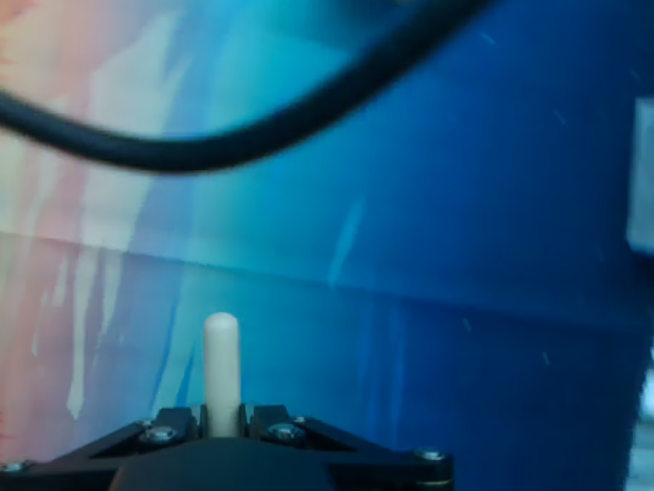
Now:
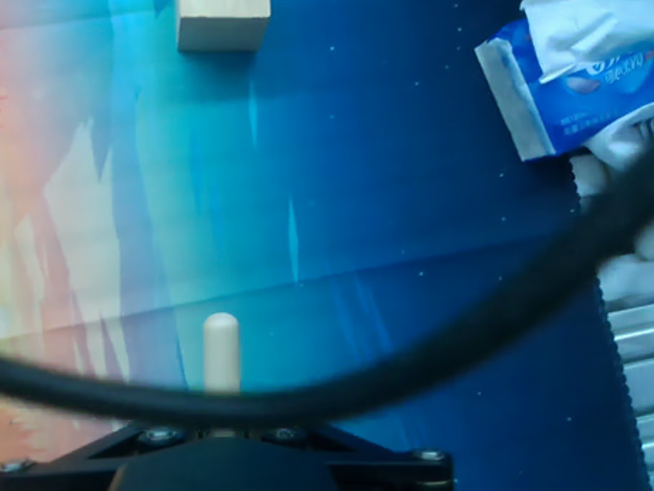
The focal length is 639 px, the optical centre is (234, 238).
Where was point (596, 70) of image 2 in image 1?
out of view
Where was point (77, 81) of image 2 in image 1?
out of view
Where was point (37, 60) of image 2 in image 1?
out of view
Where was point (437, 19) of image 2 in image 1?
out of view
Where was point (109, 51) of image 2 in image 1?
out of view
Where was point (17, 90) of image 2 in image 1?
out of view
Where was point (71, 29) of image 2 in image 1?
out of view
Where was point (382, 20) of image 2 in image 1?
out of view
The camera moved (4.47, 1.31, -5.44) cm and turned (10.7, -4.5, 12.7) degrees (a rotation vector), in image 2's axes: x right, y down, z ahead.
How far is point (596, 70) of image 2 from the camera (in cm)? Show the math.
Match in image 1: out of view, so can't triangulate
Depth by eye ≈ 43.3 cm
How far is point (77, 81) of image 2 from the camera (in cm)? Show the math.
Match in image 1: out of view, so can't triangulate
Depth by eye ≈ 45.5 cm
